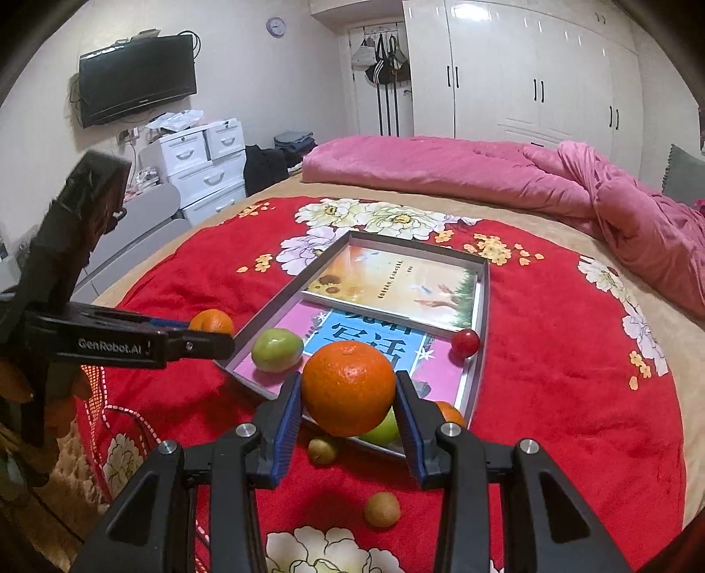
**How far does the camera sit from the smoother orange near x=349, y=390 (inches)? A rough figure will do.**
4 in.

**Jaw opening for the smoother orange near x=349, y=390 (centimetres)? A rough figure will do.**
4 cm.

